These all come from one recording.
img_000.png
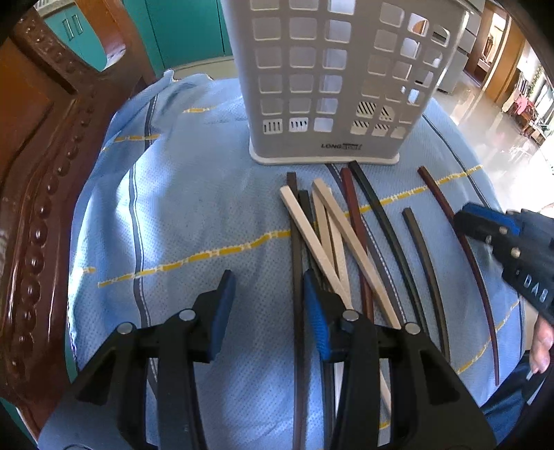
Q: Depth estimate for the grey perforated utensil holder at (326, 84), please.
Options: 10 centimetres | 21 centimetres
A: 10 centimetres
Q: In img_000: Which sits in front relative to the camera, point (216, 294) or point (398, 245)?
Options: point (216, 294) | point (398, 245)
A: point (216, 294)
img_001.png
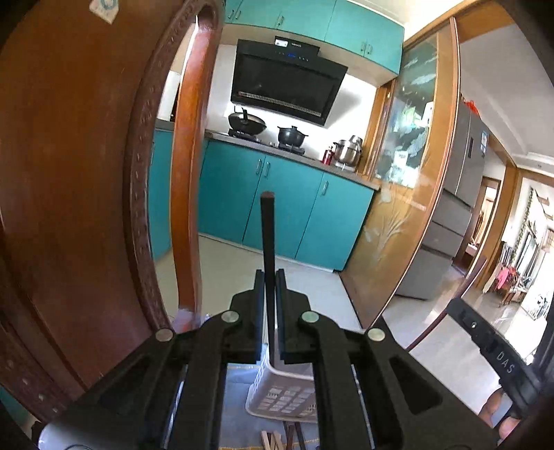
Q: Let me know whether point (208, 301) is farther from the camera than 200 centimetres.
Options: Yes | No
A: No
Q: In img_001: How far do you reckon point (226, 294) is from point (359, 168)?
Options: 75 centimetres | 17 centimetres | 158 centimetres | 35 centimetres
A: 158 centimetres
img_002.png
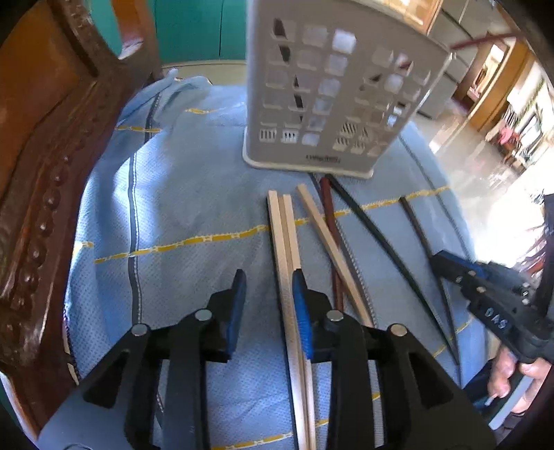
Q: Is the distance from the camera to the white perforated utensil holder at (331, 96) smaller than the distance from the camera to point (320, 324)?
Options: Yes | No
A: No
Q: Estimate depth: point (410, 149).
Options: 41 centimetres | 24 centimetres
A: 24 centimetres
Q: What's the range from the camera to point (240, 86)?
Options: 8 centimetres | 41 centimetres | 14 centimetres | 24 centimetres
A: 24 centimetres
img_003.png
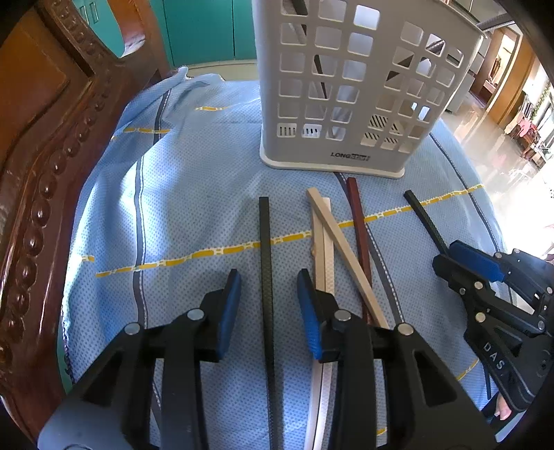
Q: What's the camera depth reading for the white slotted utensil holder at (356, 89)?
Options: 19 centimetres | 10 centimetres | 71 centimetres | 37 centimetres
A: 10 centimetres
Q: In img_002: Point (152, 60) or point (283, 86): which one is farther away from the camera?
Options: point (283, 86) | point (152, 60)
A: point (152, 60)
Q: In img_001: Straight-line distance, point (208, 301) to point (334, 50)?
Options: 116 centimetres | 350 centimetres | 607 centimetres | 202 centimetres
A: 202 centimetres
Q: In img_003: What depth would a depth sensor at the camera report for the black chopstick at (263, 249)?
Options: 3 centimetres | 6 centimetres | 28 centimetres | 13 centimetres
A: 13 centimetres
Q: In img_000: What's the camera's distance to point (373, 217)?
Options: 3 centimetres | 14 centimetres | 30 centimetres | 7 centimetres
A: 14 centimetres
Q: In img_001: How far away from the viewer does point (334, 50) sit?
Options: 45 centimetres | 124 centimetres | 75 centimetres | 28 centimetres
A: 124 centimetres
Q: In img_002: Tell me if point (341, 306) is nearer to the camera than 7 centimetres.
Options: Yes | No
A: No
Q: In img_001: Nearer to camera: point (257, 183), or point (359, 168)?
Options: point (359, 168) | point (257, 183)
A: point (257, 183)
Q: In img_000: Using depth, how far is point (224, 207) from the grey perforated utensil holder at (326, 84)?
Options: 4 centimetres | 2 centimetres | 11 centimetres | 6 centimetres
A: 11 centimetres
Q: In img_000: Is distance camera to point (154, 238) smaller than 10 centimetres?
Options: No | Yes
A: No
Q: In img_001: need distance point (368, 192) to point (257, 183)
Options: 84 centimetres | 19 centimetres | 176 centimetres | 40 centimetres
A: 84 centimetres
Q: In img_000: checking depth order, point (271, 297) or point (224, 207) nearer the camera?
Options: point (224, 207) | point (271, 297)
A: point (271, 297)
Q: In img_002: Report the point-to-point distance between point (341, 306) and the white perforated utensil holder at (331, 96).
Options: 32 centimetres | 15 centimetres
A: 15 centimetres
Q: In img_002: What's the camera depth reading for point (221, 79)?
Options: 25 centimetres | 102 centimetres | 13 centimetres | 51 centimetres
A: 102 centimetres
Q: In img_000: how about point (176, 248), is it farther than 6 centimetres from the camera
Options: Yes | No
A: Yes
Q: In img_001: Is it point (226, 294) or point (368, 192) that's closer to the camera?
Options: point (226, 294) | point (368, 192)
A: point (226, 294)
